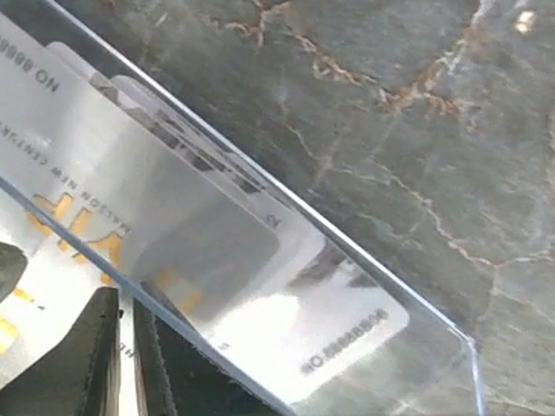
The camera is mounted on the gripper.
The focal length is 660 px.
### How far from the camera would you say the surface at (378, 361) is in cm? Leave out the unit.
15.7

### Less than 20 cm between the lens and the surface at (66, 398)? Write 1 for yes and 0 for no.
1

### What's the range from the camera to the surface at (412, 201) in cm? Leave out the unit.
14.3

